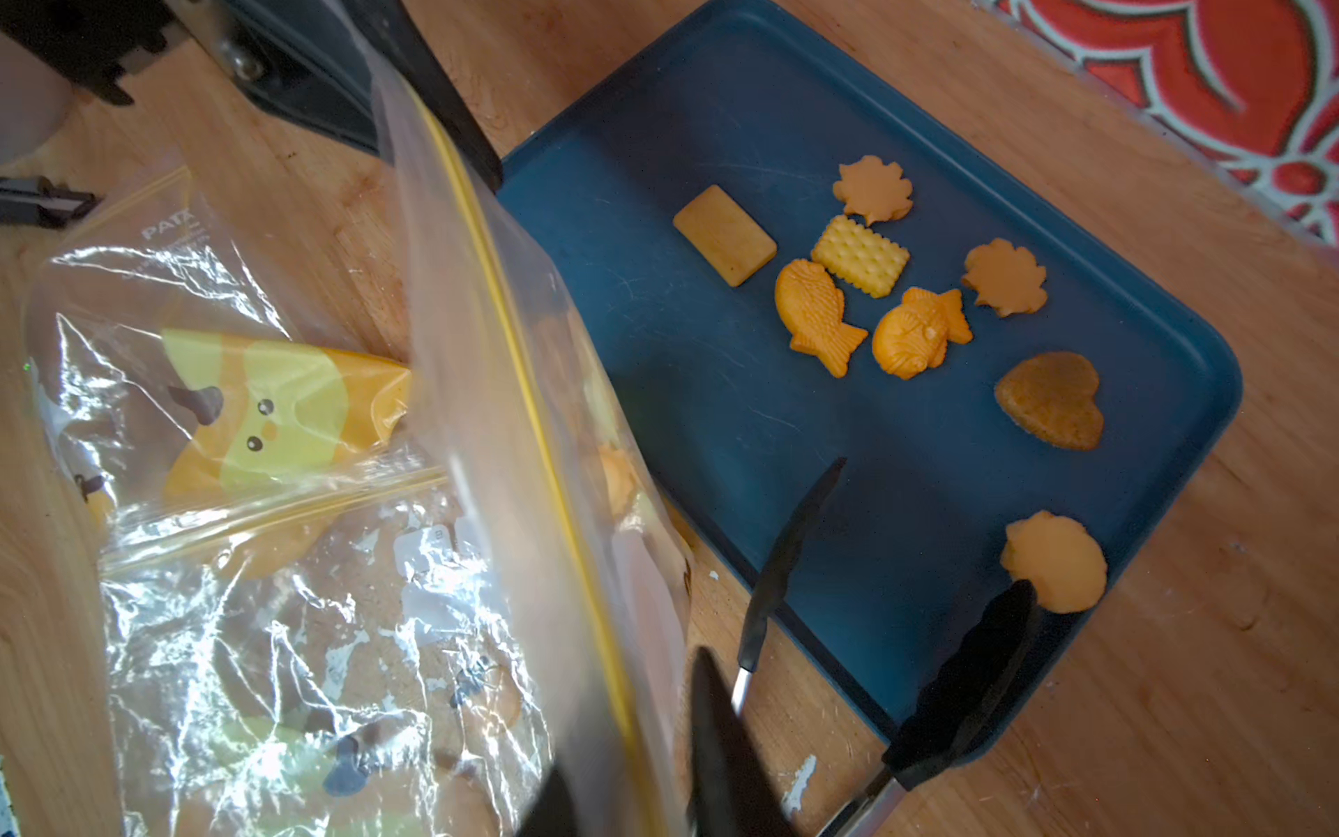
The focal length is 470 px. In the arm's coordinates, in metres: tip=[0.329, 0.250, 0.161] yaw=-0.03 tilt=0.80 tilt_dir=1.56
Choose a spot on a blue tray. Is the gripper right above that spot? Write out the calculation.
Blue tray: at (741, 106)
Spot straight below the gripper: (662, 622)
Offset right in the image ≈ 0.050 m
Offset up in the image ≈ 0.296 m
Image right, in the arm's axes = (cos(yaw), sin(yaw)) = (cos(-0.03), sin(-0.03)) = (1.000, -0.030)
Image up, in the arm's axes = (-sin(yaw), cos(yaw)) = (0.030, 1.000)
Move = offset right · image right + offset up · image up = 0.050 · (1.000, -0.030) + 0.296 · (0.030, 1.000) = (0.059, 0.294) m
Target = tip + move = (0.329, 0.250) + (0.059, 0.294) = (0.388, 0.544) m
Distance to move = √(0.059² + 0.294²) = 0.300 m
Lined up (within 0.02 m)? 0.300 ≥ 0.02, so no
